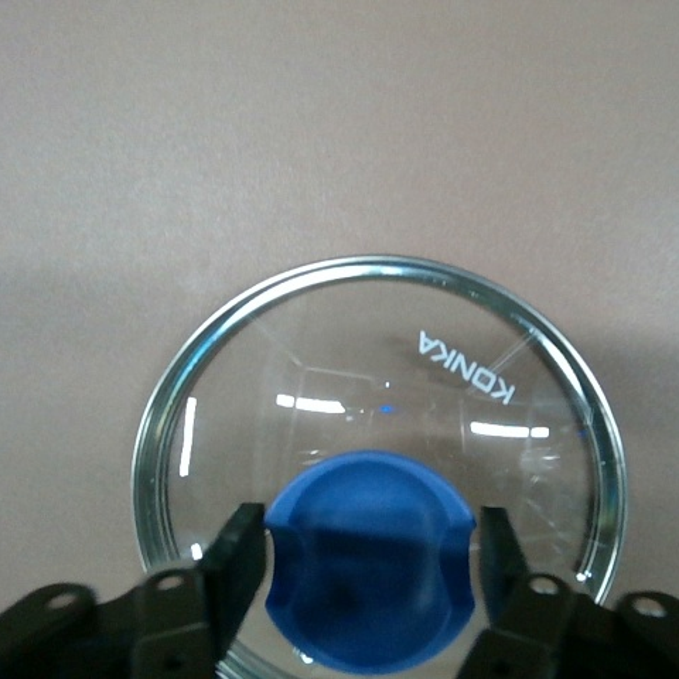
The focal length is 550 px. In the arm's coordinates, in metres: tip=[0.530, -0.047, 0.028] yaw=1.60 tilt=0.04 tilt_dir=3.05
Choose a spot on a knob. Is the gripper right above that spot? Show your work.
Knob: pixel (369, 575)
Spot straight below the gripper: (371, 552)
Error right in the picture ~ 0.001 m
Error up in the picture ~ 0.001 m
Picture right, in the arm's axes = (cos(yaw), sin(yaw)) = (cos(1.60), sin(1.60)) = (-0.029, 1.000)
Picture up, in the arm's axes = (-sin(yaw), cos(yaw)) = (-1.000, -0.029)
Move = error right * picture right + error up * picture up = 0.001 * (-0.029, 1.000) + 0.001 * (-1.000, -0.029) = (-0.001, 0.001) m
Target = tip + move = (0.530, -0.047) + (-0.001, 0.001) = (0.529, -0.046) m
Length of the move = sqrt((-0.001)**2 + 0.001**2) = 0.001 m
Lined up (within 0.02 m)? 0.001 < 0.02, so yes
